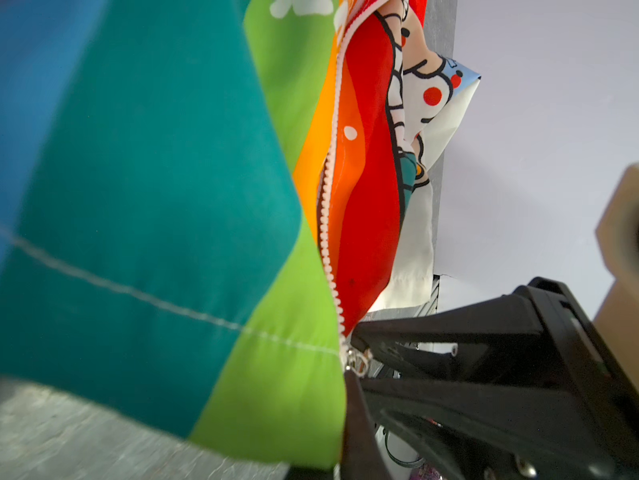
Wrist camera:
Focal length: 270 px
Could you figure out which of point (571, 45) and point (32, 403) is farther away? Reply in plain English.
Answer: Point (571, 45) is farther.
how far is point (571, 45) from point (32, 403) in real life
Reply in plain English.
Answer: approx 75.3 centimetres
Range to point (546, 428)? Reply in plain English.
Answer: About 8.3 centimetres from the camera.
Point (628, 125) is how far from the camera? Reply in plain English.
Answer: 43.4 centimetres, roughly.
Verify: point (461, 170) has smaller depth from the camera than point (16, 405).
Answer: no
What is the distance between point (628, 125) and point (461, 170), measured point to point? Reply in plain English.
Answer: 26.4 centimetres or so.
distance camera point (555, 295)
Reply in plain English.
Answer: Around 12.1 centimetres.
